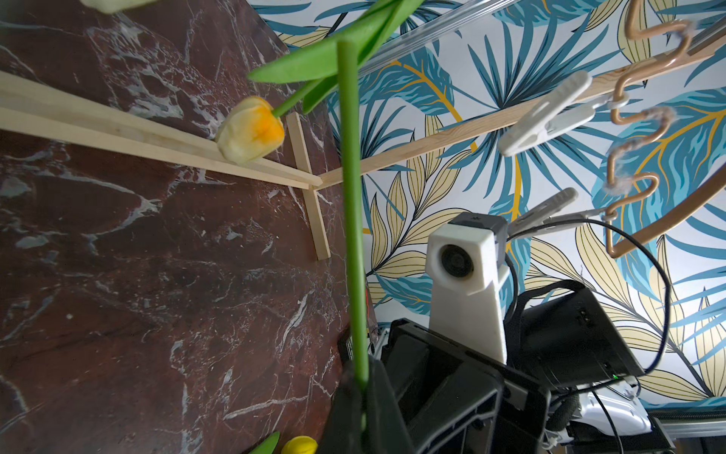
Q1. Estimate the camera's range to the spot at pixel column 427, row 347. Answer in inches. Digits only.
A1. 6.3

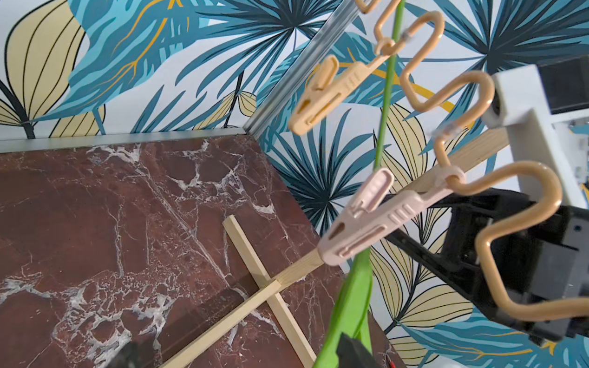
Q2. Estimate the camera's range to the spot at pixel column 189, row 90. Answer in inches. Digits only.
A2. 22.6

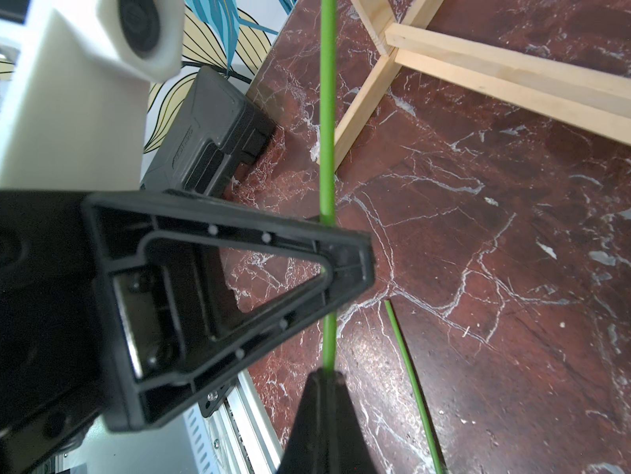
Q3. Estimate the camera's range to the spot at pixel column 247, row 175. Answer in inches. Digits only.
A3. 16.4

